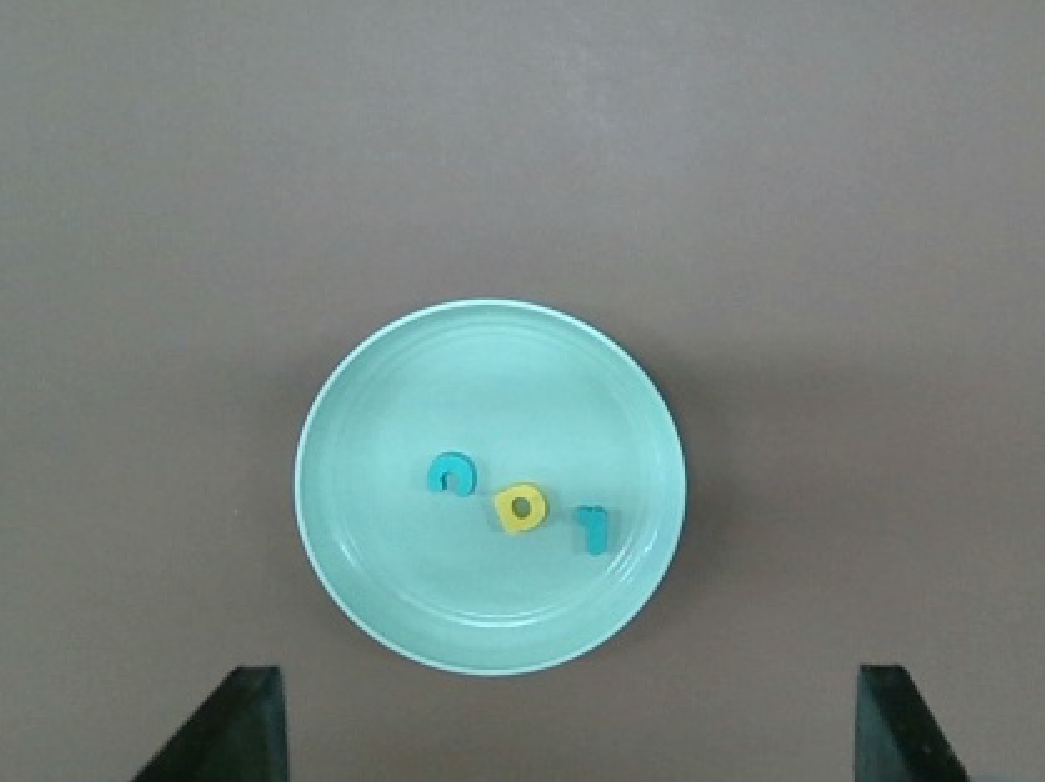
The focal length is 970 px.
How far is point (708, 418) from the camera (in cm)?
51.8
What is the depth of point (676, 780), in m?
0.543
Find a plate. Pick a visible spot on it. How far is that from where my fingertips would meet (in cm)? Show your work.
Where the fingertips would meet: pixel (574, 686), depth ≈ 16.4 cm
Plate: pixel (513, 386), depth ≈ 50.6 cm
Forward = object depth - fingertip depth = 50.6 - 16.4 = 34.2 cm
Right of the fingertips ≈ -5.3 cm
Down from the fingertips ≈ -2.8 cm
Total distance = sqrt(forward^2 + right^2 + down^2) = sqrt(34.2^2 + (-5.3)^2 + (-2.8)^2) = 34.7 cm
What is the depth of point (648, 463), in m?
0.507
